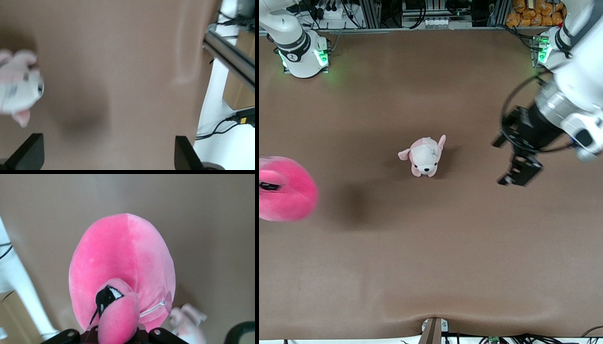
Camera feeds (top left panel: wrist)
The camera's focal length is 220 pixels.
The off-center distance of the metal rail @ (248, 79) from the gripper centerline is 28.9 cm to the right.
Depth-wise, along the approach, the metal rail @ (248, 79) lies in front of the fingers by 33.1 cm.
